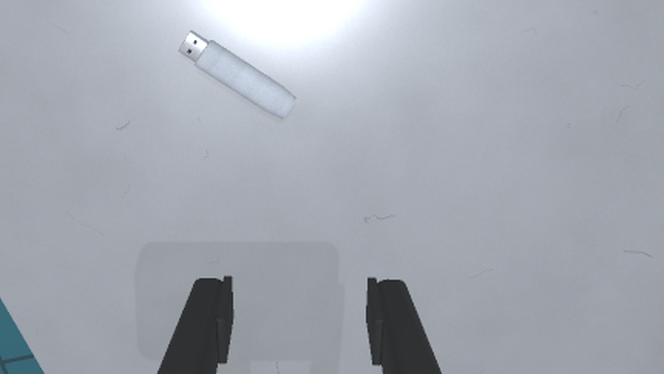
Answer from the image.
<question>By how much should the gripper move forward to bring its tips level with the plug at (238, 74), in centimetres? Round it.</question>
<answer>7 centimetres.</answer>
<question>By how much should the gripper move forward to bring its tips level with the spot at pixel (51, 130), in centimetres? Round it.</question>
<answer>7 centimetres.</answer>
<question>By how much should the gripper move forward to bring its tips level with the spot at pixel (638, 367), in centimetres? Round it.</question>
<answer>7 centimetres.</answer>
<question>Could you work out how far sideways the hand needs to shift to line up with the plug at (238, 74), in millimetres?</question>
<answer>Left 20 millimetres.</answer>
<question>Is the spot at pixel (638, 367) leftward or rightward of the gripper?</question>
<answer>Right.</answer>
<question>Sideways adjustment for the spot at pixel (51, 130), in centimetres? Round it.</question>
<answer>Left 9 centimetres.</answer>
